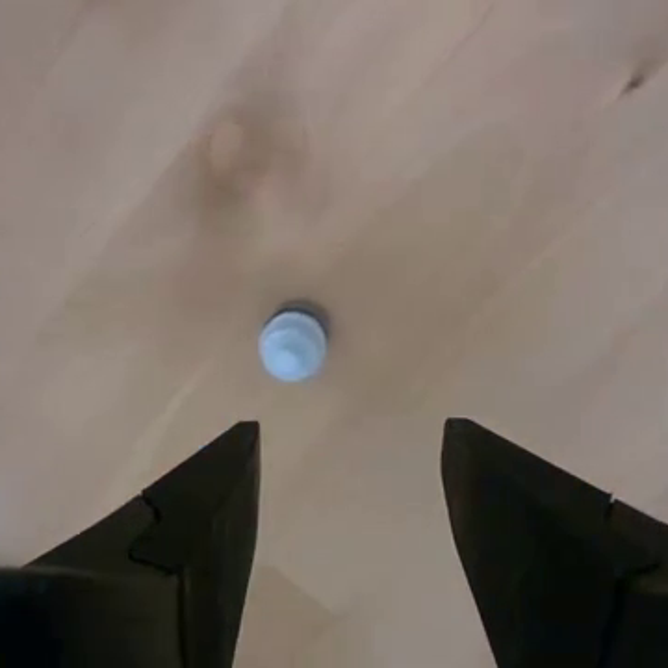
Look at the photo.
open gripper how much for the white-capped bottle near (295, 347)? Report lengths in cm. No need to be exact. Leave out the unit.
2
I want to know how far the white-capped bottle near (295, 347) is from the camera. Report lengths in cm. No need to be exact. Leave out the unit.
18
